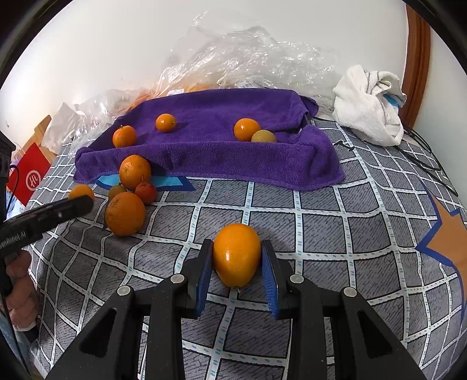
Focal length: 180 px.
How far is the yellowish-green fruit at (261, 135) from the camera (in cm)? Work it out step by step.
True size ≈ 2.4 cm
Endpoints: (252, 135), (275, 136)
Size in the image = √((275 - 252)² + (136 - 135)²) = 23 px
Distance from the camera = focal length · true size / size in the image = 180 · 2.4 / 23 = 18.8 cm
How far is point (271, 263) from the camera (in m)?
0.09
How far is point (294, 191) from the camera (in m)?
0.16
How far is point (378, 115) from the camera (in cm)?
17.6
